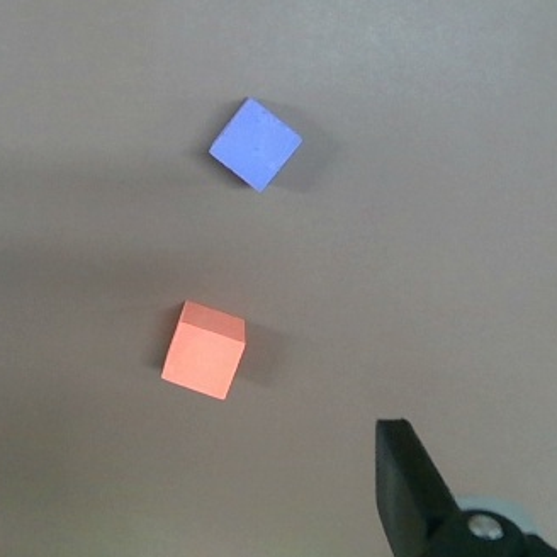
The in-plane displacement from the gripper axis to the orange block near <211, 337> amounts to 0.001m left and 0.123m down.
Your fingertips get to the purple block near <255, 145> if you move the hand 0.038m right, 0.052m up and 0.414m forward.
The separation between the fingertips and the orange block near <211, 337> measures 0.441m.
